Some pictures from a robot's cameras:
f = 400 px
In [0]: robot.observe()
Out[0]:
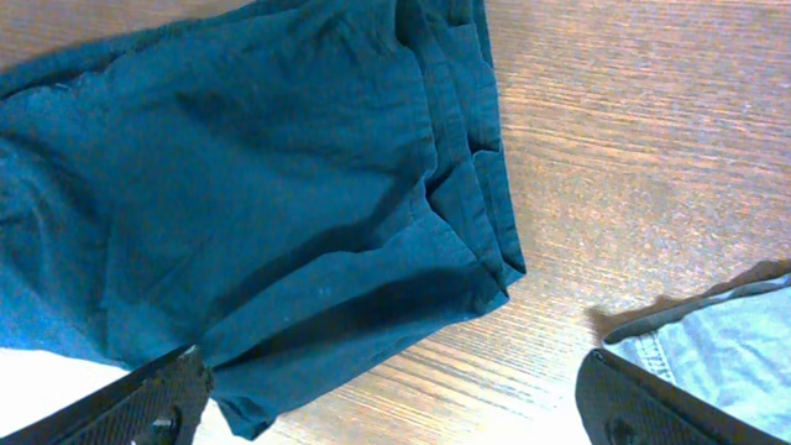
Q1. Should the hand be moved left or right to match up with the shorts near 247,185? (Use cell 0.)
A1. left

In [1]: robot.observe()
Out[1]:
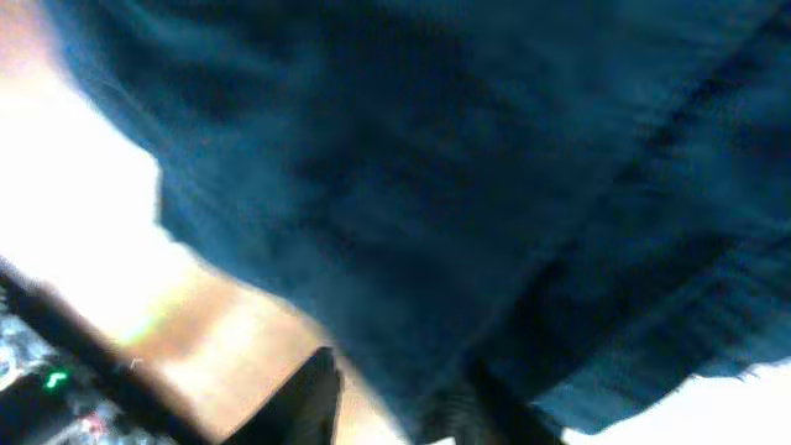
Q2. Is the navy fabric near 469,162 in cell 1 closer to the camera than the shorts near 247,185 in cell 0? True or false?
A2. true

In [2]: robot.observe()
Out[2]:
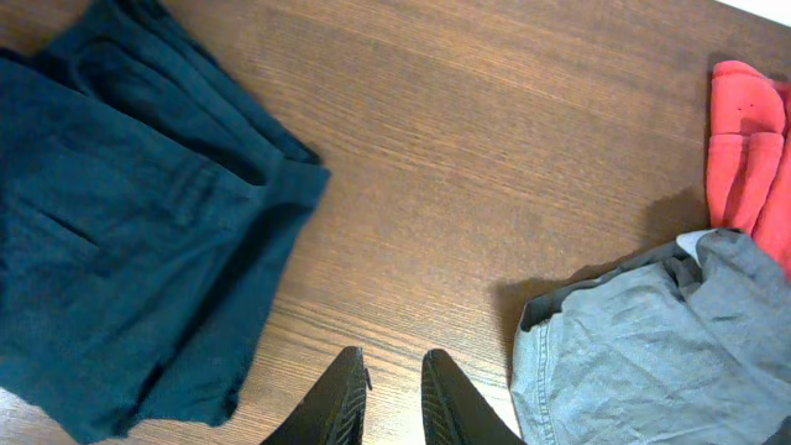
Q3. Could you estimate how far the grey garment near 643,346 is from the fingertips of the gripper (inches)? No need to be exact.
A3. 14

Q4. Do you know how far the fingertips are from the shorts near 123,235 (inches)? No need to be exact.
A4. 13

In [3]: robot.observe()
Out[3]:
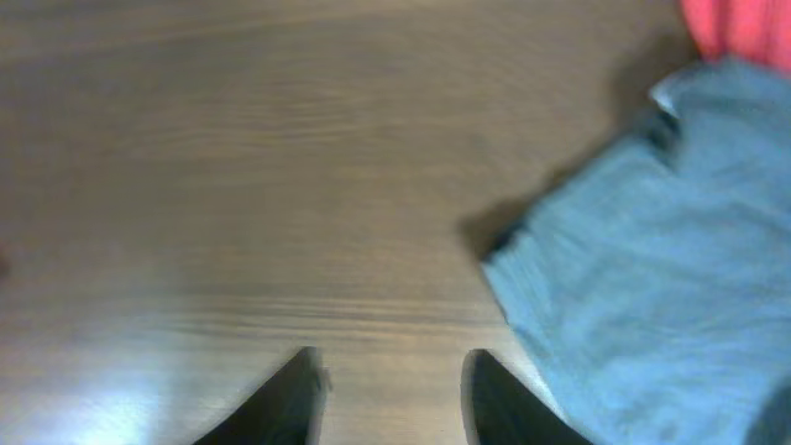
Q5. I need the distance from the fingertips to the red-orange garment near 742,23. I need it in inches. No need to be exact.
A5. 14

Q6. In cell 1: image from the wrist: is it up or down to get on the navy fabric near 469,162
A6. up

